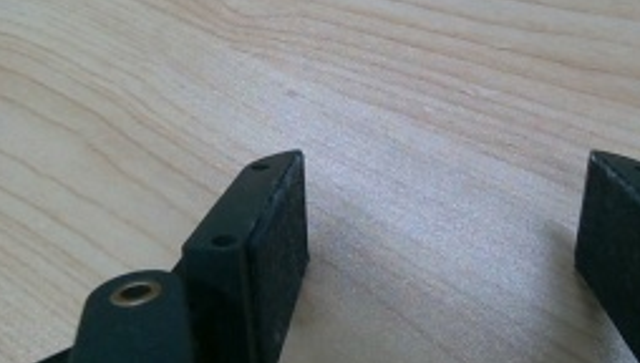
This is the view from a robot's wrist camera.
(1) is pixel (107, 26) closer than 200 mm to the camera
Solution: Yes.
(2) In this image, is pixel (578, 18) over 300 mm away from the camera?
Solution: No.
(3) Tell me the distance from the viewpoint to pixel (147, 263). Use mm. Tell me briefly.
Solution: Roughly 114 mm.
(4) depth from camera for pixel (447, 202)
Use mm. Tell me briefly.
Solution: Close to 111 mm.
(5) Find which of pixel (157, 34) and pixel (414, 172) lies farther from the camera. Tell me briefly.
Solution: pixel (157, 34)
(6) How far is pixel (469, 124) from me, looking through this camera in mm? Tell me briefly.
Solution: 119 mm from the camera.
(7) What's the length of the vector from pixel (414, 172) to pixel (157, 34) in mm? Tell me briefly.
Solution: Around 76 mm.
